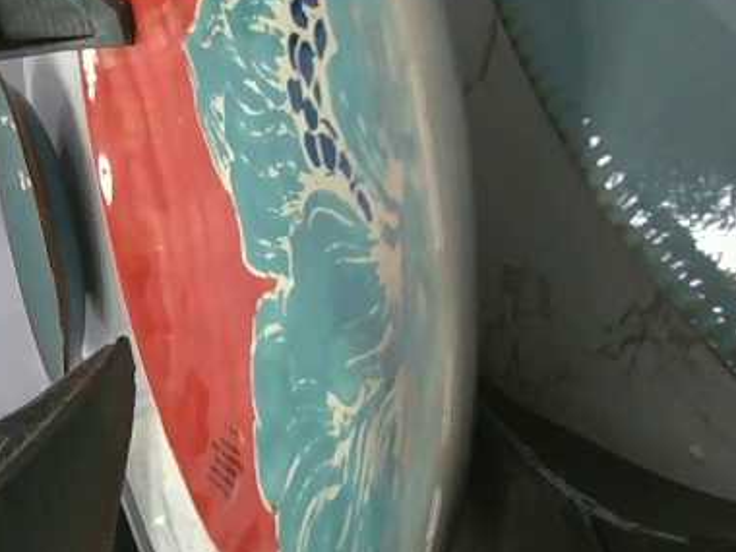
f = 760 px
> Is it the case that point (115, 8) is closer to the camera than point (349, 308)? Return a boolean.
false
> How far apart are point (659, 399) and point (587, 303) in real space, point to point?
approx 0.7 in
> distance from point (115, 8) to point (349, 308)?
5.2 in
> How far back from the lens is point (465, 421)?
About 3.6 in from the camera.
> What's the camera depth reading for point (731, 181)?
The depth is 2.9 in.
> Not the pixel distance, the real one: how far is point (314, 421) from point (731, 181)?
roughly 4.5 in
